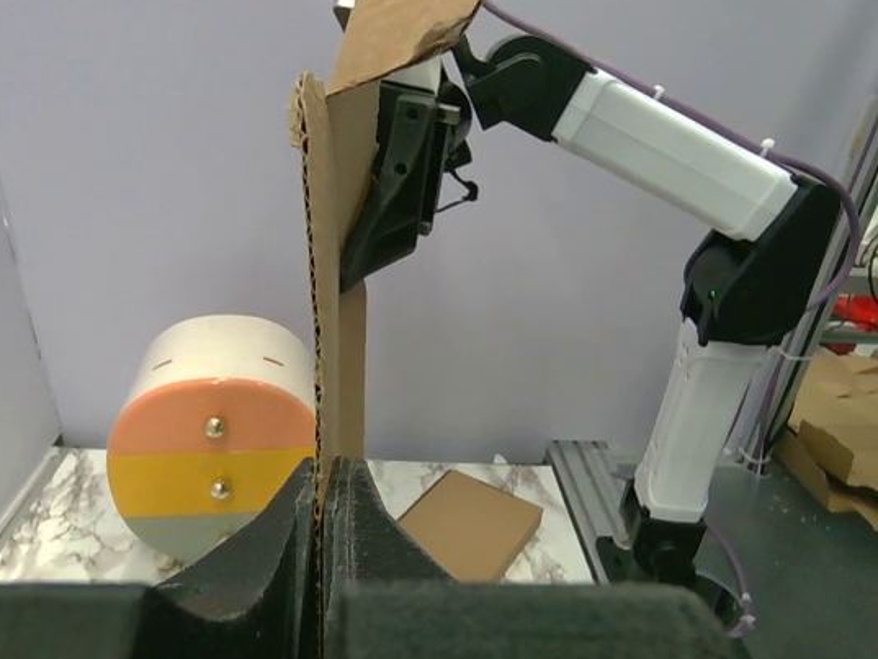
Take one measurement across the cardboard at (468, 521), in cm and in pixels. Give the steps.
Physical size ≈ 13.8 cm
Endpoints: (427, 491), (515, 556)
Size in pixels = √((515 - 427)² + (556 - 491)²) = 109 px
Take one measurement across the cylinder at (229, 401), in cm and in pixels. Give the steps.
Physical size ≈ 27.4 cm
Endpoints: (123, 516), (292, 334)
Size in pixels = √((292 - 123)² + (516 - 334)²) = 248 px
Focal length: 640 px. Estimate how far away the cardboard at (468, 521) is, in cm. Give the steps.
Depth = focal length · physical size / size in pixels = 640 · 13.8 / 109 = 81.0 cm
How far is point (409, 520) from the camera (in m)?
0.778
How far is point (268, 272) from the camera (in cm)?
84.5
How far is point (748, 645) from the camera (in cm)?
66.8
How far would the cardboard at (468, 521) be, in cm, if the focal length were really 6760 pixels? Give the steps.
Depth = focal length · physical size / size in pixels = 6760 · 13.8 / 109 = 855.9 cm
